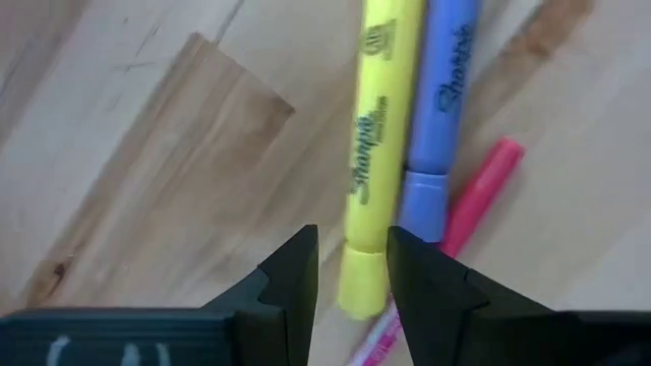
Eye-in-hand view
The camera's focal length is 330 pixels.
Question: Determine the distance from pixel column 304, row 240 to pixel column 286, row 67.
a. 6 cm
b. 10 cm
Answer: a. 6 cm

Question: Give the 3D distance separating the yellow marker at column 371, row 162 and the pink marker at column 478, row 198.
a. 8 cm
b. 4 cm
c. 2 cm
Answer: b. 4 cm

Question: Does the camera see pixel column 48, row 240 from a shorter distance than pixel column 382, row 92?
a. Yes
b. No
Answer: b. No

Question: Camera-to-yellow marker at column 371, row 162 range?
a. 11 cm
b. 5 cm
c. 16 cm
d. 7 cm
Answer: a. 11 cm

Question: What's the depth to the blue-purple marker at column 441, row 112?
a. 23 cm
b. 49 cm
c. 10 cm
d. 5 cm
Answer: c. 10 cm

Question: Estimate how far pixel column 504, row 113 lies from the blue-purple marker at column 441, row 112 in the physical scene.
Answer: 3 cm

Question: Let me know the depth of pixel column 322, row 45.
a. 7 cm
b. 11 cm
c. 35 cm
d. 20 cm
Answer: b. 11 cm

